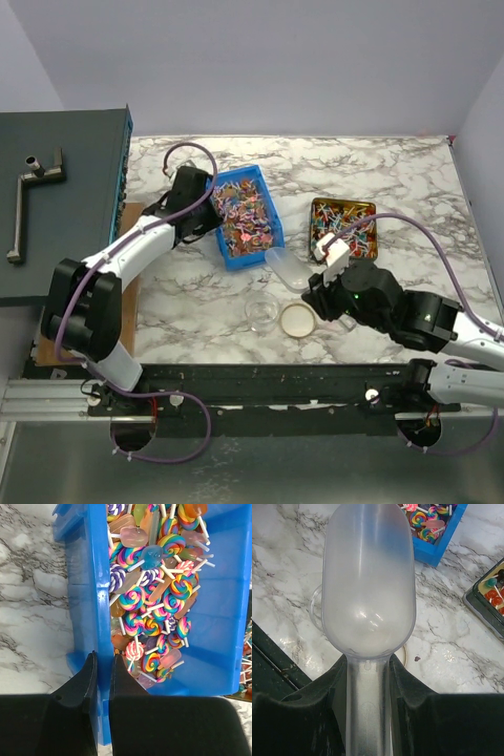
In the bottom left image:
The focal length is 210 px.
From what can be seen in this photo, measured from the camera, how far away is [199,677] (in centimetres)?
24.8

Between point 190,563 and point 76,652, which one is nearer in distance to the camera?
point 190,563

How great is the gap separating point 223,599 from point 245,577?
28mm

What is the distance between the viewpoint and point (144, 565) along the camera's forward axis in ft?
0.579

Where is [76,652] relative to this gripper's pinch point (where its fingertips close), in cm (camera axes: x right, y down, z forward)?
(-4.2, 0.4, 8.1)

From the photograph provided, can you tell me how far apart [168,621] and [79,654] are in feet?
0.337

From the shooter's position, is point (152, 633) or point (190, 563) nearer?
point (190, 563)

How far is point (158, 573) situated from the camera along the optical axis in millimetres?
188

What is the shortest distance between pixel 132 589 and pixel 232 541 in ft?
0.347

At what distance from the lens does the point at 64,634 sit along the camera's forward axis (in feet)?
0.755

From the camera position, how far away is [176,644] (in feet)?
0.809

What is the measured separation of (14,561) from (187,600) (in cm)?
18.1

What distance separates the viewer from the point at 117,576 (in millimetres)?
171

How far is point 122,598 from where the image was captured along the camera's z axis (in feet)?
0.603

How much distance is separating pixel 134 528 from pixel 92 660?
0.113m

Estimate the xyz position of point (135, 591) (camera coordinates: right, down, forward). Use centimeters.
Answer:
(0.8, -3.5, 18.6)

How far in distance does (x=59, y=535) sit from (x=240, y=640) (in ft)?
0.663

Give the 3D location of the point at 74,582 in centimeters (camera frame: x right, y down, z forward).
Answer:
(-5.0, -4.6, 19.9)

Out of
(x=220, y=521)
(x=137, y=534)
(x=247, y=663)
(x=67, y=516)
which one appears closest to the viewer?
(x=67, y=516)

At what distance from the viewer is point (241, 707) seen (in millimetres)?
445

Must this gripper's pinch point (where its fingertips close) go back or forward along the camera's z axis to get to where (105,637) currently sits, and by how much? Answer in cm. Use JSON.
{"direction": "back", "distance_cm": 2.2}

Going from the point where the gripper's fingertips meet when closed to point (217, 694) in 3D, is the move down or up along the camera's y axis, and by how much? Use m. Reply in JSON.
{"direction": "down", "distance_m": 0.051}

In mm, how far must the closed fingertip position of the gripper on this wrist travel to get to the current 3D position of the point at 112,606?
59

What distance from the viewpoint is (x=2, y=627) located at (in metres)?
0.198

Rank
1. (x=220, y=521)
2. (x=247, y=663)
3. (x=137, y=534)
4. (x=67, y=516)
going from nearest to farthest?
1. (x=67, y=516)
2. (x=137, y=534)
3. (x=220, y=521)
4. (x=247, y=663)

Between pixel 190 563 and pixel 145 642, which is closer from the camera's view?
pixel 190 563

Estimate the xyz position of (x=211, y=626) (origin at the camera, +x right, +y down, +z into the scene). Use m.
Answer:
(0.094, -0.004, 0.229)
